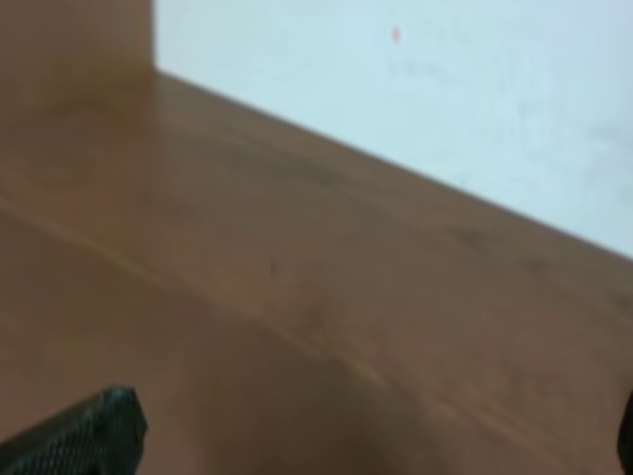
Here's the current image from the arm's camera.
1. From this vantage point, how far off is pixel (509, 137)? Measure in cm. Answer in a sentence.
The depth at pixel (509, 137) is 60.6 centimeters.
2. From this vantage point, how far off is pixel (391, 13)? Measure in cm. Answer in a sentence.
The depth at pixel (391, 13) is 59.2 centimeters.
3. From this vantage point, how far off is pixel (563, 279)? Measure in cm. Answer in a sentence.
The depth at pixel (563, 279) is 56.1 centimeters.
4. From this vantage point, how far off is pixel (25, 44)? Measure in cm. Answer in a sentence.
The depth at pixel (25, 44) is 59.8 centimeters.
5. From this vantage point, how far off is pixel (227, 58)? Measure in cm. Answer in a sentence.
The depth at pixel (227, 58) is 72.7 centimeters.
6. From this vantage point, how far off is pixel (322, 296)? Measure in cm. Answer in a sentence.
The depth at pixel (322, 296) is 48.7 centimeters.
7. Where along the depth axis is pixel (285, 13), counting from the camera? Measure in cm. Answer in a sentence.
From the lens, pixel (285, 13) is about 65.2 centimeters away.
